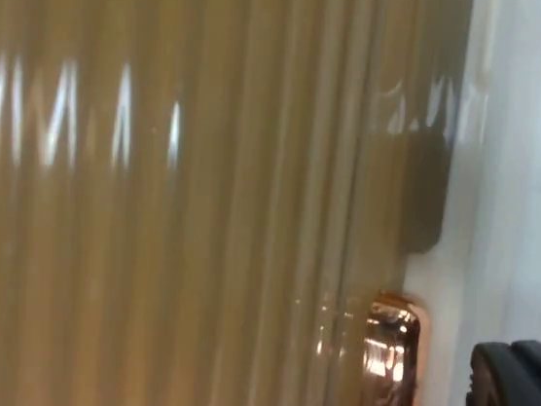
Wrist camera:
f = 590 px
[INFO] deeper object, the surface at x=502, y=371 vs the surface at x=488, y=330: The surface at x=488, y=330.
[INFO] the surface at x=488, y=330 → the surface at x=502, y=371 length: 179 mm.
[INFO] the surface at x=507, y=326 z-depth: 264 mm.
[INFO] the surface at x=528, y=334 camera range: 258 mm.
